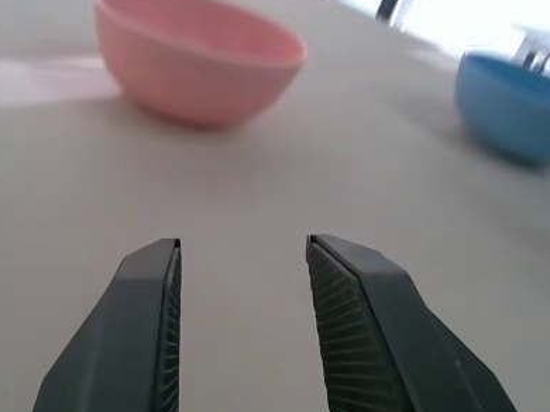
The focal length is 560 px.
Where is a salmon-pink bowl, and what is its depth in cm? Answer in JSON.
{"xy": [215, 57], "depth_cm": 31.8}
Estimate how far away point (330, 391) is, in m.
0.09
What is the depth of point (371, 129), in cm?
46.6
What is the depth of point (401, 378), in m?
0.06
